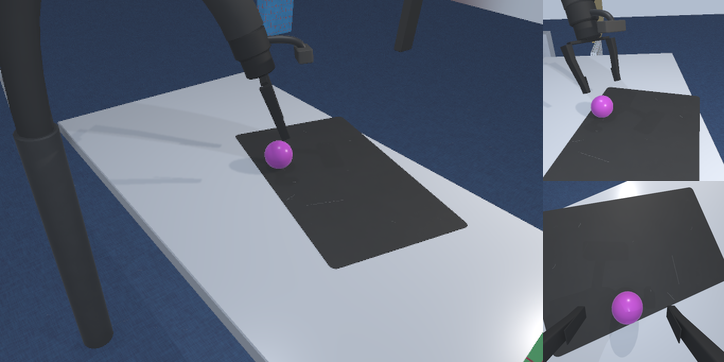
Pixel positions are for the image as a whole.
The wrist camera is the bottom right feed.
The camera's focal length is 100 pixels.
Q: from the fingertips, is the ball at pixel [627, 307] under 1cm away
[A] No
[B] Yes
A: [A]
